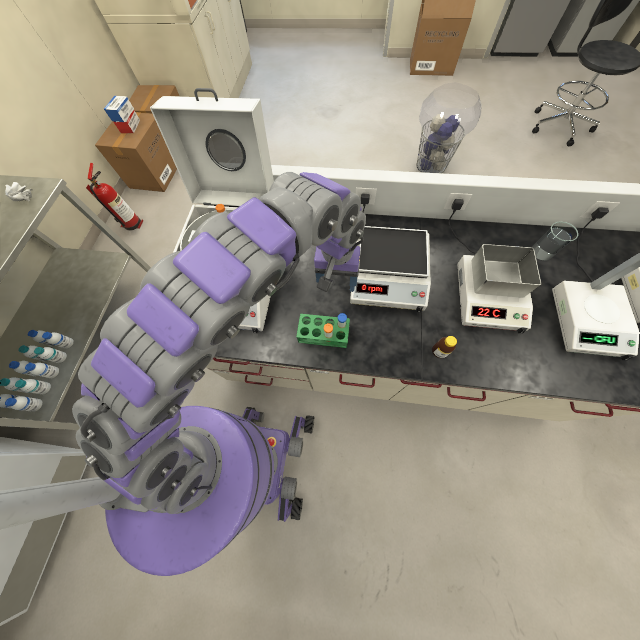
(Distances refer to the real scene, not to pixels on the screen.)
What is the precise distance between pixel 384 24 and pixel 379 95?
4.709 ft

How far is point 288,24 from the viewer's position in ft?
12.083

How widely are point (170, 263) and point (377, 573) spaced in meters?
1.813

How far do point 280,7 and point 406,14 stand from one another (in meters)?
1.680

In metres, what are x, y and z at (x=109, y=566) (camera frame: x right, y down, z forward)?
(-1.114, 1.304, 1.488)

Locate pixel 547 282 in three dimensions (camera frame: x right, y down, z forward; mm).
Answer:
(878, -145, 1085)

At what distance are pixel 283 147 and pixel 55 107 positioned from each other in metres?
1.710

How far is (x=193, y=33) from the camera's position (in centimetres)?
224.7

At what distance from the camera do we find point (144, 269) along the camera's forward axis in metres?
2.140

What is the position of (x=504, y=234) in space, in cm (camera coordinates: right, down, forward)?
(77.7, -36.0, 118.5)

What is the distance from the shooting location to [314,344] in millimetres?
1025

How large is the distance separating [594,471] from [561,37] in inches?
169.36

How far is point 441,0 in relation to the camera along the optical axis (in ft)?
8.715

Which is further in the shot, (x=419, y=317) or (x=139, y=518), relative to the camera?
(x=419, y=317)

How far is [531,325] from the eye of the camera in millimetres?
1018

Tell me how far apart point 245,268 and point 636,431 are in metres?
2.435

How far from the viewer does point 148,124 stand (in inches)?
91.50

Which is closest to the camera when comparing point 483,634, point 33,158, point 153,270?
point 153,270

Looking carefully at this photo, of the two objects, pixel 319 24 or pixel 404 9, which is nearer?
pixel 404 9

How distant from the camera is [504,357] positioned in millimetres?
976

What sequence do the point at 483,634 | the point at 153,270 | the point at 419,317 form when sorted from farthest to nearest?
the point at 483,634 → the point at 419,317 → the point at 153,270

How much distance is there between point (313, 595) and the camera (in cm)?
140.3

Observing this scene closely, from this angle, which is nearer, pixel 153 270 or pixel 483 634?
pixel 153 270
